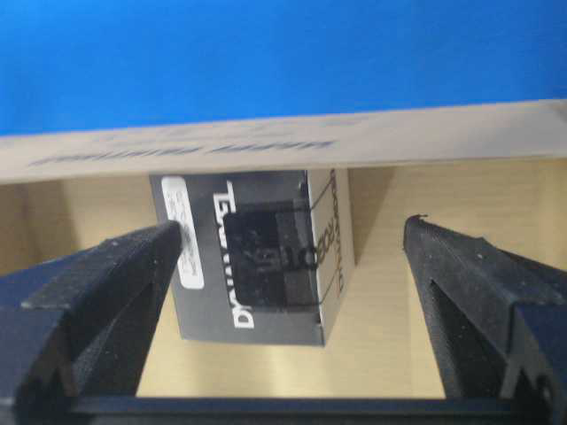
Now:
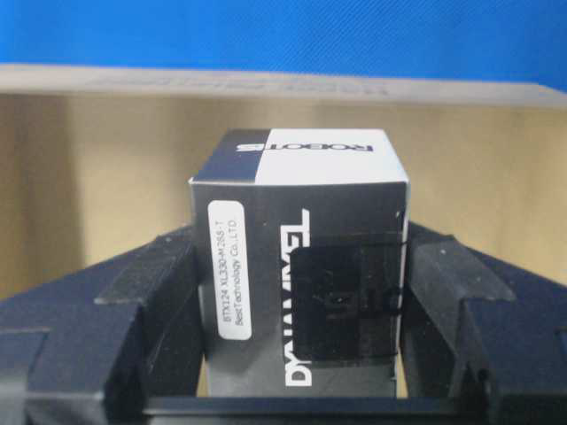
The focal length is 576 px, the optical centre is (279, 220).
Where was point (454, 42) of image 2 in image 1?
[426, 56]
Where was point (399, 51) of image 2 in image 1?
[361, 76]
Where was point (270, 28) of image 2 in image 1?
[214, 70]
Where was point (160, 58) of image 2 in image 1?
[113, 117]
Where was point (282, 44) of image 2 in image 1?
[230, 86]
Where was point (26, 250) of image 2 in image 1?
hidden
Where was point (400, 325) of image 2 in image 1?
moved
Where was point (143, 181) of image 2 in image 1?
hidden
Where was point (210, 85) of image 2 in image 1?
[116, 163]
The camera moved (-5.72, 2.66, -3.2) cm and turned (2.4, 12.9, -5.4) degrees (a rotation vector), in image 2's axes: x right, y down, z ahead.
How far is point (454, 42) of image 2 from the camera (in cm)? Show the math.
Same point in image 1: (426, 56)
Lens distortion: small
Without the rotation = (426, 56) rotated by (-2.4, -12.9, 5.4) degrees = (305, 95)
Disparity in x = 305 - 454 = -149 px
Pixels from centre = 305 - 279 = 26 px
Depth = (focal length · move right - pixels from centre · move ahead) / disparity = (576 · (-5.72) - 26 · (-3.2)) / (-149) = (-3294.72 - (-83.2)) / (-149) = -3211.52 / (-149) = 21.6 cm
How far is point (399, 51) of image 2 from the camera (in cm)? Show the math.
Same point in image 1: (361, 76)
Lens distortion: small
Without the rotation = (361, 76) rotated by (-2.4, -12.9, 5.4) degrees = (243, 105)
Disparity in x = 243 - 399 = -156 px
Pixels from centre = 243 - 279 = -36 px
Depth = (focal length · move right - pixels from centre · move ahead) / disparity = (576 · (-5.72) - (-36) · (-3.2)) / (-156) = (-3294.72 - 115.2) / (-156) = -3409.92 / (-156) = 21.9 cm
